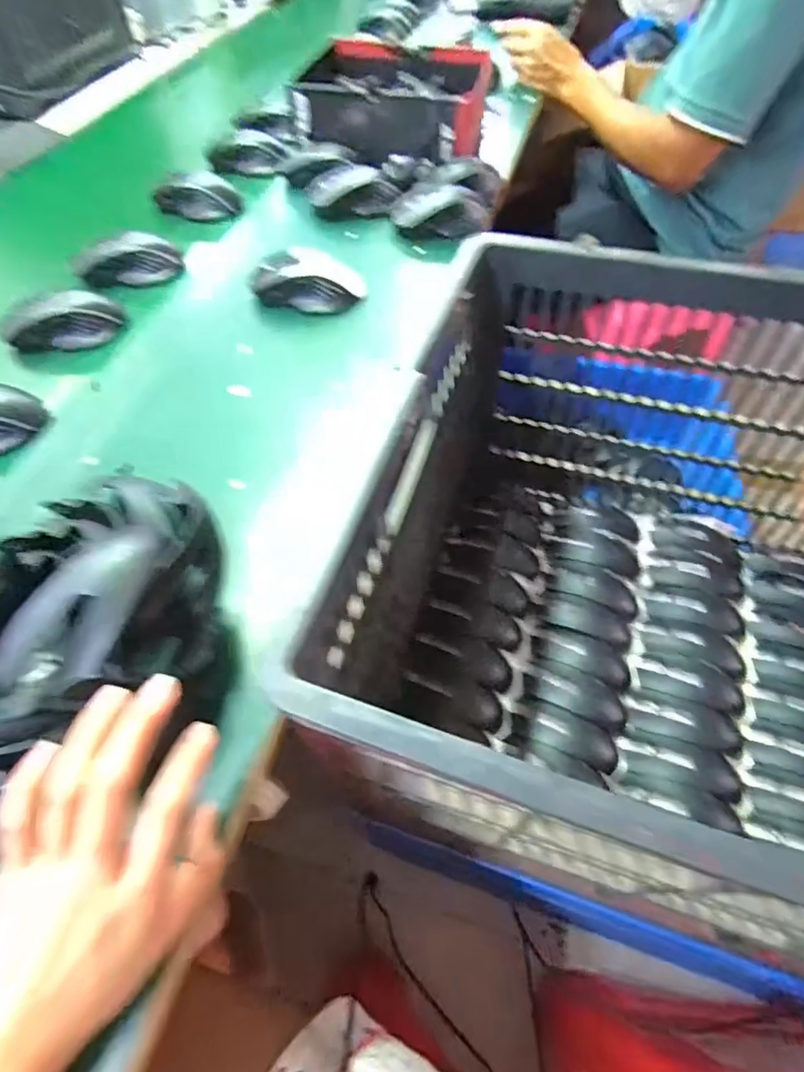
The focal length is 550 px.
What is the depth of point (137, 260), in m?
0.608
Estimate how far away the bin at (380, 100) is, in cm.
76.4
